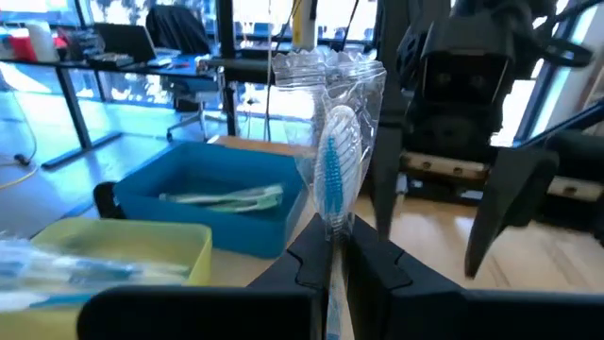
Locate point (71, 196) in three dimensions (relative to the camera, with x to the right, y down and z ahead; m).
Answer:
(-1.503, 0.153, 1.946)

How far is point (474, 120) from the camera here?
0.201m

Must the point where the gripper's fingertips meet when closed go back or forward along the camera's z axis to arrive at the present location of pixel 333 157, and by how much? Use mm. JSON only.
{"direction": "back", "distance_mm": 18}

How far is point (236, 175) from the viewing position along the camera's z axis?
22.45 inches

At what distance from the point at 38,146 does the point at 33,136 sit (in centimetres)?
27.0

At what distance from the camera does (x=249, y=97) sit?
9.227 ft

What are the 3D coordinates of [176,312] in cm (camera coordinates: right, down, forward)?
(-1.5, 1.6, 3.5)

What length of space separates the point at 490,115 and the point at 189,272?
1.037ft

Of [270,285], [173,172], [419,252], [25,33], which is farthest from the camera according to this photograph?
[25,33]

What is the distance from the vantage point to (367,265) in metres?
0.070

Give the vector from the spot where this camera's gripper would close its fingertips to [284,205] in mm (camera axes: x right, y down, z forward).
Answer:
(-44, 36, 409)

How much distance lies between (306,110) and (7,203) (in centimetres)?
253.0

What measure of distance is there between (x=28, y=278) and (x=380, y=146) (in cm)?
31.2

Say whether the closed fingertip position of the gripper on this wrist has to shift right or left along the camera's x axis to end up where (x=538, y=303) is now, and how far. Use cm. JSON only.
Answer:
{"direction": "right", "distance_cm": 1.7}

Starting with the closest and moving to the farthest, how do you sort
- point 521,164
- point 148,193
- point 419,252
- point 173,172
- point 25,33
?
point 521,164, point 419,252, point 148,193, point 173,172, point 25,33

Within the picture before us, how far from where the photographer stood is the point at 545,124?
9.159ft

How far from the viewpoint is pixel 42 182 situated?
2.086 meters

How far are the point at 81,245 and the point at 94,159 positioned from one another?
2.505 metres

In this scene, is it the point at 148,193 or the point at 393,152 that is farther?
the point at 148,193

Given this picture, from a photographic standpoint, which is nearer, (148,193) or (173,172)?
(148,193)

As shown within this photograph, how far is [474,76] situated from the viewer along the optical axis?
185mm

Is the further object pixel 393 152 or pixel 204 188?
pixel 204 188

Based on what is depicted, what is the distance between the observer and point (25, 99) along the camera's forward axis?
360.8 centimetres

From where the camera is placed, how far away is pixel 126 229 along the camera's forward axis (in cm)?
35.7

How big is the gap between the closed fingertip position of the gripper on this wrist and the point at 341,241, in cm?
1.9

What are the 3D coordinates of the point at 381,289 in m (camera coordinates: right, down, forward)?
(0.015, 0.023, 0.061)

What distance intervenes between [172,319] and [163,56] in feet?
8.189
